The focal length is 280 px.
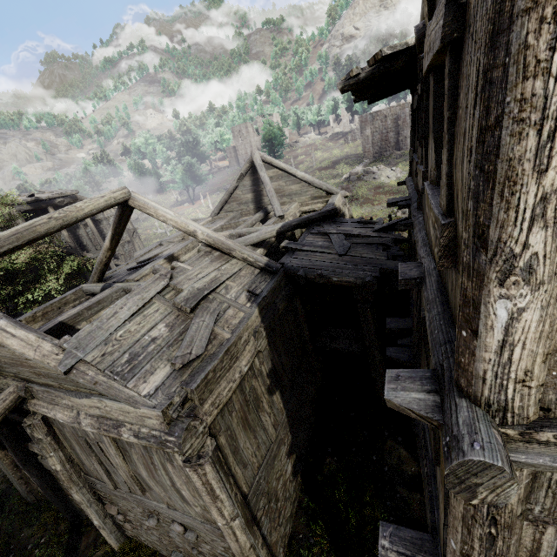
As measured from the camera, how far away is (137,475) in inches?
220

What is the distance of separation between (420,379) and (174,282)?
18.8ft

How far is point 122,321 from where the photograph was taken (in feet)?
17.6

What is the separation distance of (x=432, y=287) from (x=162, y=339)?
15.5 ft

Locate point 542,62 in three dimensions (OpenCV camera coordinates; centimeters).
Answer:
(86, -71, 91)

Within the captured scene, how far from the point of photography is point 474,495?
138 centimetres

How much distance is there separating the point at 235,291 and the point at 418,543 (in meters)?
5.36

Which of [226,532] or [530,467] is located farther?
[226,532]

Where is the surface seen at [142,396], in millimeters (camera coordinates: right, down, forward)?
(-2201, 1905, 4500)

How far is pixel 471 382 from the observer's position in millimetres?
1521

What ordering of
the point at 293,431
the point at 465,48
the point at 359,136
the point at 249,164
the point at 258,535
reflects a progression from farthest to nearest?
1. the point at 359,136
2. the point at 249,164
3. the point at 293,431
4. the point at 258,535
5. the point at 465,48

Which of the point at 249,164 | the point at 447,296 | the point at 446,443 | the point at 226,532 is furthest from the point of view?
the point at 249,164

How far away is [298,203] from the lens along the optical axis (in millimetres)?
16375

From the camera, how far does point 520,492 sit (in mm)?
1634

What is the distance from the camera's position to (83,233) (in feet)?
85.8

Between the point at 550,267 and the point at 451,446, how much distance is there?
98cm

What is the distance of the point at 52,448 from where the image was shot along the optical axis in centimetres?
657

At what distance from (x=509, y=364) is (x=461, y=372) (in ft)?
0.91

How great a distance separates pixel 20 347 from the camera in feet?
15.5

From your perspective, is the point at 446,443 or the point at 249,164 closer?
the point at 446,443

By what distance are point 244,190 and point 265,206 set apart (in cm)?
169

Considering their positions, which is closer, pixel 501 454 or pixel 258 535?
pixel 501 454

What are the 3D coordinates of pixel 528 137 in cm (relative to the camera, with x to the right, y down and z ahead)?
(90, -51, 100)
